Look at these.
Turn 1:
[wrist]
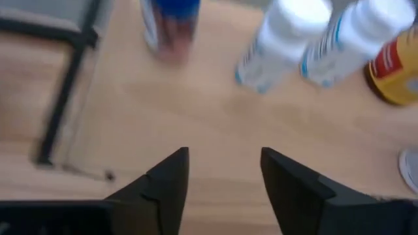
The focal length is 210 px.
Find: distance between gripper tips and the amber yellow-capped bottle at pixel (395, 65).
21.5 cm
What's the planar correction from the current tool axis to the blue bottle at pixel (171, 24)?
Left by 3.6 cm; up by 6.6 cm
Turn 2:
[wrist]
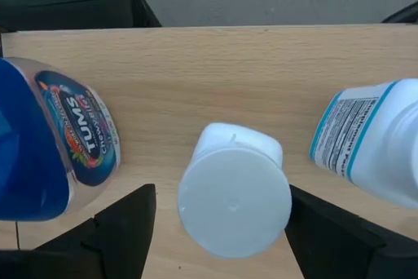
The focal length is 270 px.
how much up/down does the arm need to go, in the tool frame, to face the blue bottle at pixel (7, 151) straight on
Up by 2.3 cm
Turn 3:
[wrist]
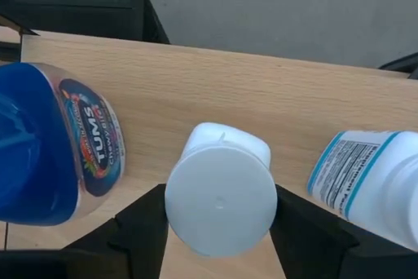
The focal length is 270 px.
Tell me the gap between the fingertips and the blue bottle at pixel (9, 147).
7.9 cm
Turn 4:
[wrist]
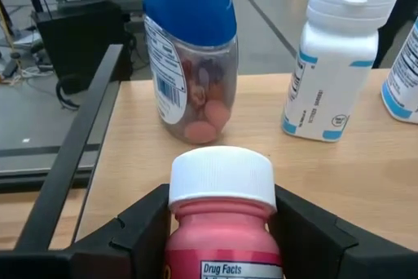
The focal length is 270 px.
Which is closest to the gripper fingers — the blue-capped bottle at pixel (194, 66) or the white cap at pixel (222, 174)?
The white cap
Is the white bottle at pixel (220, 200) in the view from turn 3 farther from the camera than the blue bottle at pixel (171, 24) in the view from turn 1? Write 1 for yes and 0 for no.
0
